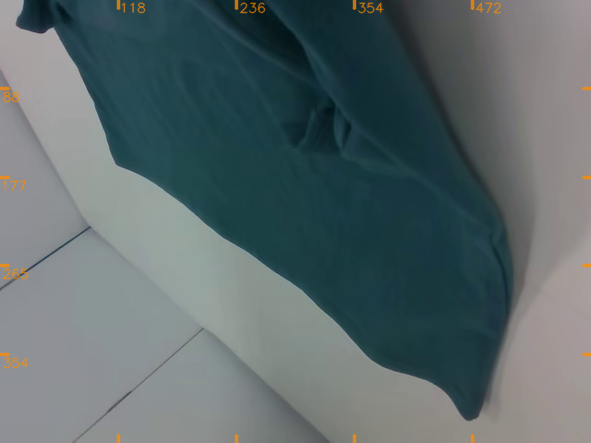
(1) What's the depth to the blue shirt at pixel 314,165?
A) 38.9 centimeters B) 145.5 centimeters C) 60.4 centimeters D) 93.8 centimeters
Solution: A
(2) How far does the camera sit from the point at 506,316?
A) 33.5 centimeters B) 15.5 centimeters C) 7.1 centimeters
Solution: A
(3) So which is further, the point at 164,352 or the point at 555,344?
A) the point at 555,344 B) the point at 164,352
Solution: B
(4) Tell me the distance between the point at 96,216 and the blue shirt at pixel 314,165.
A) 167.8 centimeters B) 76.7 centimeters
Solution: B
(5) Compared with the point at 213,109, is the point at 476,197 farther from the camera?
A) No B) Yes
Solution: A
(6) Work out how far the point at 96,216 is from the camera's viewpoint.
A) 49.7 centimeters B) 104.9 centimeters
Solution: B
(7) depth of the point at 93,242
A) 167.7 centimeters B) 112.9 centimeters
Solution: B
